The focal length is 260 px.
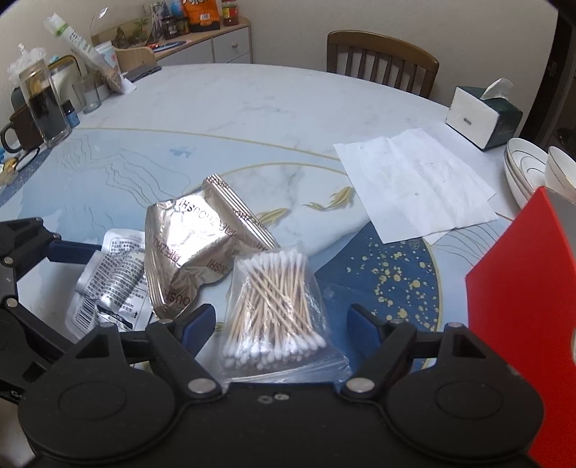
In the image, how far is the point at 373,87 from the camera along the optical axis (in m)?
0.410

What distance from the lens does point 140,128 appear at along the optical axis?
33.1cm

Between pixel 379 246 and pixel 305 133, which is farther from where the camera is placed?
pixel 305 133

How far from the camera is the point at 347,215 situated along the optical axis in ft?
0.735

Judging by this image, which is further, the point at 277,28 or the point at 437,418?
the point at 277,28

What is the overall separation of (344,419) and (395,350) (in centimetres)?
3.5

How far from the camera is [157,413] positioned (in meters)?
0.044

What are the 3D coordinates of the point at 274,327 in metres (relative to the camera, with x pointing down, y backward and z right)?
(0.047, -0.148, -0.004)

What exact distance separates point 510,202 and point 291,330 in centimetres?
31.4

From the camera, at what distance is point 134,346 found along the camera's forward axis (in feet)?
0.256

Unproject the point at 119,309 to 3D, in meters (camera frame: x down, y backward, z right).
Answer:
(0.044, -0.157, -0.112)

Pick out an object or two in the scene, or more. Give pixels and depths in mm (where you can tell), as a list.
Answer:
- white printed wrapper (107, 284): 158 mm
- red box (521, 309)
- mug (21, 130)
- crumpled gold foil wrapper (194, 248): 167 mm
- tissue box (482, 115): 273 mm

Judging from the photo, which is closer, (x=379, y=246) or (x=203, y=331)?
(x=203, y=331)

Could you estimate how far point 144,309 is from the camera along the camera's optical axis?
0.549 ft

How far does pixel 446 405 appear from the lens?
44 mm

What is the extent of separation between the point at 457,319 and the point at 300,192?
6.80 inches

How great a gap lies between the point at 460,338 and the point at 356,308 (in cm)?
5.7

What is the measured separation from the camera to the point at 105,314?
15.0cm
